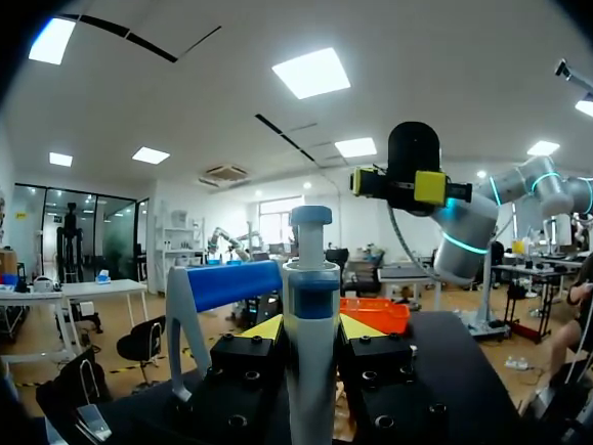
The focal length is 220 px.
From where the picture was taken, pixel (346, 131) is about 2.86 m away.
Pixel (175, 237) sits 4.35 m from the camera.
The Euclidean distance from the blue-barred stand located at (227, 285) to the pipette located at (311, 368) measures 0.30 m.
Relative to the camera, the blue-barred stand located at (227, 285) sits at a depth of 0.36 m.
distance from pixel (346, 131) to pixel (197, 245) is roughly 4.11 m
The 3D distance between pixel (175, 237) and pixel (321, 127) comes to 3.79 m.
